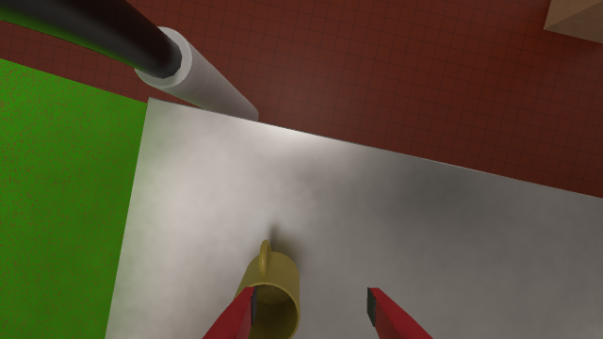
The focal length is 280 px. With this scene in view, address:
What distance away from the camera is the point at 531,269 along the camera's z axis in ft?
1.538

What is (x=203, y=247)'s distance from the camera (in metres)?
0.460

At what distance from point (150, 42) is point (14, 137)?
40.8 centimetres

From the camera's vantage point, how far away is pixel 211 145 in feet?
1.470

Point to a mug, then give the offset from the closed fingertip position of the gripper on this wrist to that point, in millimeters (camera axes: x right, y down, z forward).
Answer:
(271,298), offset (-55, 135, 296)

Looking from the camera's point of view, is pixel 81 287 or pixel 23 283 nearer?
pixel 23 283

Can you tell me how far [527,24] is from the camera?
112.6 centimetres

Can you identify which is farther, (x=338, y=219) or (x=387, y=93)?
(x=387, y=93)

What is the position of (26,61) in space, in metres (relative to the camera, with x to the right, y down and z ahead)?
(-1.087, -0.427, 1.113)

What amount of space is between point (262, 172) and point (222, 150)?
72mm

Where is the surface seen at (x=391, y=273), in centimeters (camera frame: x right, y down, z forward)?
(14.9, 17.3, 46.6)

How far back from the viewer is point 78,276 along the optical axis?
2.523ft

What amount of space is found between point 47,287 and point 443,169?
0.905 metres

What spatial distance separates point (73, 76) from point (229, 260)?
3.772 feet

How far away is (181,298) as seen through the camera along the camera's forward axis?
465mm

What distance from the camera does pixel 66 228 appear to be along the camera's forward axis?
687mm

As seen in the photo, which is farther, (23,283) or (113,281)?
(113,281)

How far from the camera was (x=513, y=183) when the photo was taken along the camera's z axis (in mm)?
458
